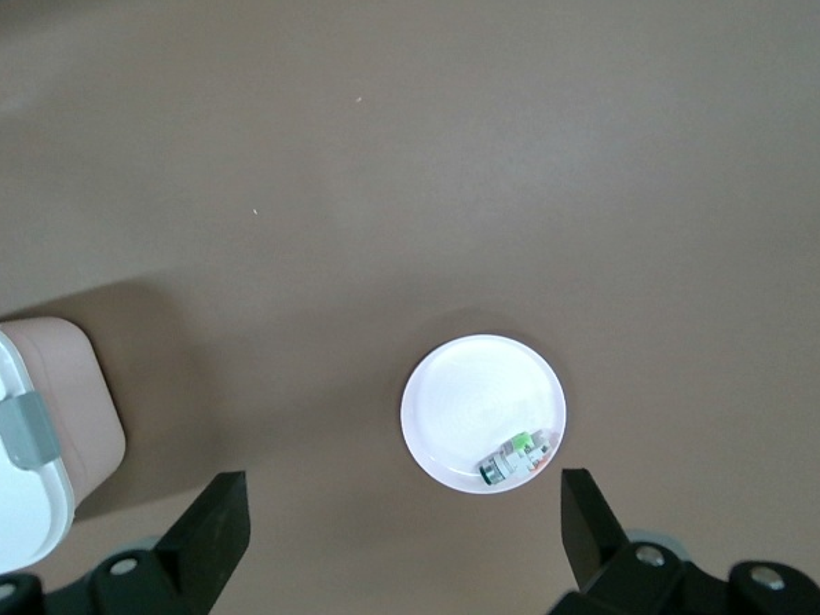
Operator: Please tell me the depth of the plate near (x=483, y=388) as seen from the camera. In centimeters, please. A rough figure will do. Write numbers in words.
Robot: Sixty-one centimetres
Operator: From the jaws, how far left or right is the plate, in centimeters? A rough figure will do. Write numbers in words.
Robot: Right seven centimetres
